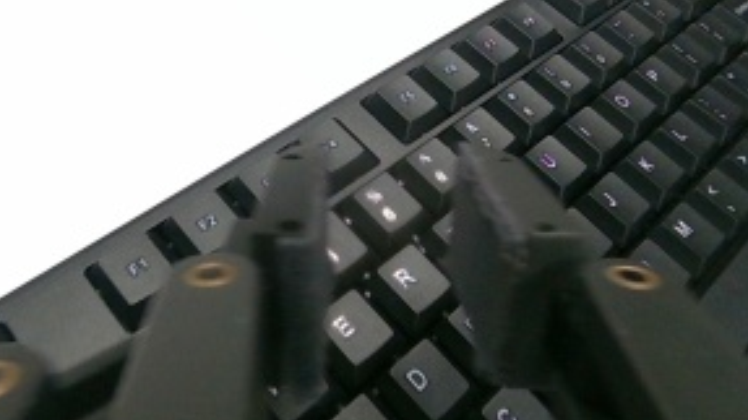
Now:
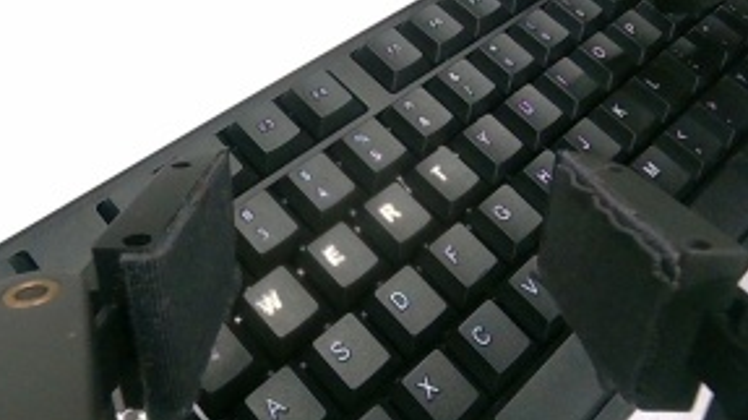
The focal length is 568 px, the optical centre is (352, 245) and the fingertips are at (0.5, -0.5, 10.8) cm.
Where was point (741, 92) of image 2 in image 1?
out of view
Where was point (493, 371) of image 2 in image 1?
out of view
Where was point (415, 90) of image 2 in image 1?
[430, 141]
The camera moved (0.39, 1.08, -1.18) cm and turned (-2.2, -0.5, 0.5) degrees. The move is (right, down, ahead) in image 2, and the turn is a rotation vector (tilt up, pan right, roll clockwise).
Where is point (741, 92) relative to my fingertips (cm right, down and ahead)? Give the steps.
In image 1: out of view, so can't triangulate
Estimated depth ≈ 18.1 cm
Right of the camera ≈ 12.6 cm
Down from the camera ≈ -4.9 cm
Offset = (right, down, depth) − fingertips = (12.6, -4.9, 18.1) − (0.5, -0.5, 10.8) = (12.1, -4.4, 7.3) cm
Is that point where the fingertips would close? no
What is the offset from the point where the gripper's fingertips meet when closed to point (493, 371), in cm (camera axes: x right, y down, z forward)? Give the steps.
In image 1: out of view, so can't triangulate
Estimated depth ≈ 12.9 cm
Right of the camera = (x − centre x) × depth / focal length = (493 − 352) × 12.9 / 568 = 3.2 cm
Down from the camera = (y − centre y) × depth / focal length = (371 − 245) × 12.9 / 568 = 2.9 cm
Offset = (right, down, depth) − fingertips = (3.2, 2.9, 12.9) − (0.5, -0.5, 10.8) = (2.7, 3.4, 2.1) cm
Is that point where the fingertips would close? no
